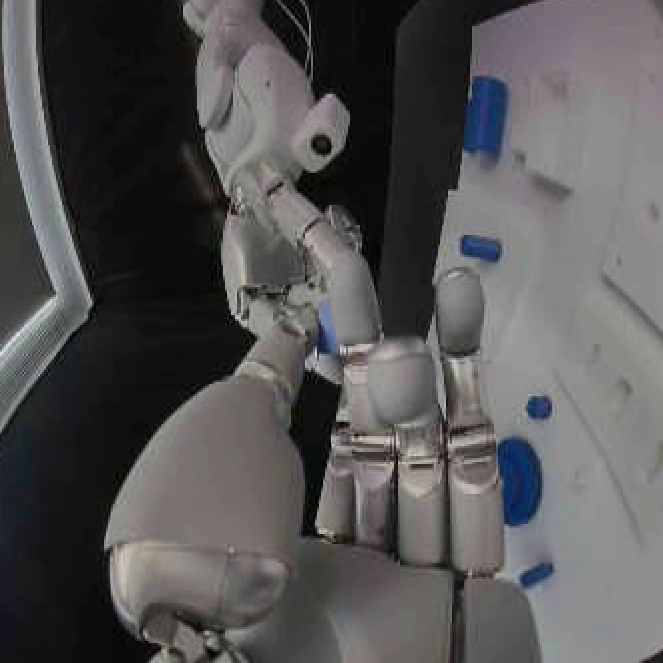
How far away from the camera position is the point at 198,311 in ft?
4.49

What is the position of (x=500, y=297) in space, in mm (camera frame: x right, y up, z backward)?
(148, 28, -215)

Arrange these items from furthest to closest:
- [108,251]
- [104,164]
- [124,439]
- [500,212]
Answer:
[108,251], [104,164], [124,439], [500,212]

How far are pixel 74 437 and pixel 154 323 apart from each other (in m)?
0.68

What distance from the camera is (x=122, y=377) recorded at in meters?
1.00

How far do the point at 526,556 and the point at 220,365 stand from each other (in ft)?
3.54

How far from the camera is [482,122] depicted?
0.20m

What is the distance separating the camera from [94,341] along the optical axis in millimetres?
1224

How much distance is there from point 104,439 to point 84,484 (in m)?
0.17

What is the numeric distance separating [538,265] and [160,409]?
1091 mm

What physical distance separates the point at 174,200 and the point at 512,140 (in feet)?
4.52

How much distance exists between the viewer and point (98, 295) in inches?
60.24

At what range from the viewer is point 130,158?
3.306ft

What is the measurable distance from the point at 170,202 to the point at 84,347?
0.86 metres

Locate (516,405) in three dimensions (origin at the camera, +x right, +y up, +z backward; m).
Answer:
(0.158, -0.044, -0.198)

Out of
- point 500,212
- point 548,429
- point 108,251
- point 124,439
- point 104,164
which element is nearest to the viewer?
point 548,429

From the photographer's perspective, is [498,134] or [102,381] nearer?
[498,134]

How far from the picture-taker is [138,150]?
38.81 inches

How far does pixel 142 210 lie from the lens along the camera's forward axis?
3.888 feet

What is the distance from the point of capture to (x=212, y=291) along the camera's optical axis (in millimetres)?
1497

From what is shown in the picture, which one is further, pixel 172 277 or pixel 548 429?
pixel 172 277

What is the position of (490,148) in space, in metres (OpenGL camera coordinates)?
(0.143, 0.136, -0.207)

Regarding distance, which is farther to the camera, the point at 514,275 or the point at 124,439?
the point at 124,439
